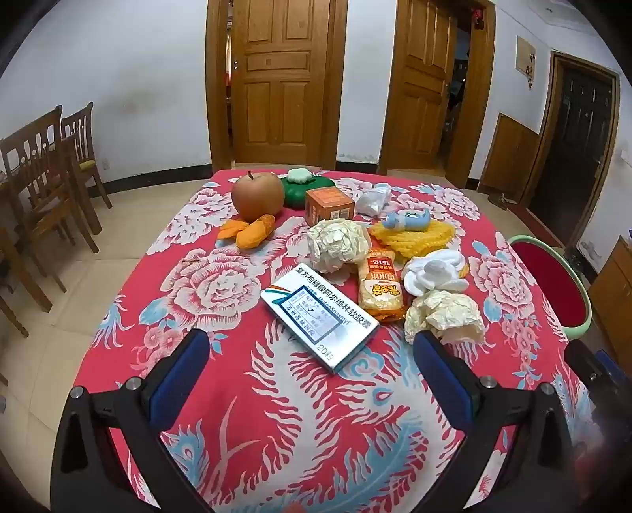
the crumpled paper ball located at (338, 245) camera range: 8.6 inches
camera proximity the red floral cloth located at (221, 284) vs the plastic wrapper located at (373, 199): the red floral cloth
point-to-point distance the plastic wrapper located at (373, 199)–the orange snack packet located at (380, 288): 6.7 inches
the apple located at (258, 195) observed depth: 11.1 inches
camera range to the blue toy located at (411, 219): 10.5 inches
